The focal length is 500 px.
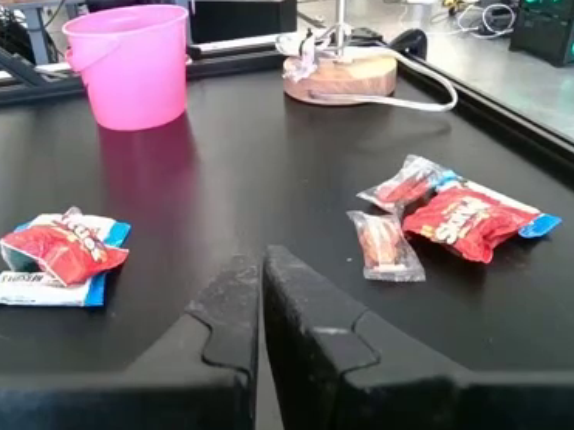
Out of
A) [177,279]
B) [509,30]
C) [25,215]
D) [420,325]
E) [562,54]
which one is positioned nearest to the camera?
[420,325]

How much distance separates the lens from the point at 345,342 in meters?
0.07

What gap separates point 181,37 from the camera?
0.54 meters

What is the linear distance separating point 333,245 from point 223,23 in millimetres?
2290

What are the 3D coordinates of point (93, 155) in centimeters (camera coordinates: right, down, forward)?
(-20.6, -6.4, 51.0)

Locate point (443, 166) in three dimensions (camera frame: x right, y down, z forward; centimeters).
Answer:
(13.7, -4.4, 47.5)

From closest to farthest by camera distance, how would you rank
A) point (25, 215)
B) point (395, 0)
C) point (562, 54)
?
point (25, 215), point (562, 54), point (395, 0)

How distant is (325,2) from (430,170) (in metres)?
4.17

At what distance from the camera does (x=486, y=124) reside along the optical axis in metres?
0.55

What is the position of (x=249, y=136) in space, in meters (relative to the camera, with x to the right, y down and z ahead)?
(-0.041, -0.084, 0.537)

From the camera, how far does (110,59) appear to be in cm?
50.2

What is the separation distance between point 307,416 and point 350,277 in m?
0.27

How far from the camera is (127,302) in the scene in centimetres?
32.4

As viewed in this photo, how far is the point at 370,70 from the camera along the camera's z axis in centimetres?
59.5

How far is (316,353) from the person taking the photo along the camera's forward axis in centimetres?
7.2

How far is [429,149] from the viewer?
505 millimetres

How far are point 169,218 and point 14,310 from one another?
140 mm

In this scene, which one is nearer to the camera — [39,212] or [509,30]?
[39,212]

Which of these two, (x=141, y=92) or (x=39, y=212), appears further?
(x=141, y=92)

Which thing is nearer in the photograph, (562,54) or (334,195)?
(334,195)

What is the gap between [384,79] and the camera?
0.60 metres

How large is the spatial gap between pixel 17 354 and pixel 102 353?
0.174 ft

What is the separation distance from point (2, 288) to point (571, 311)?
35.6cm
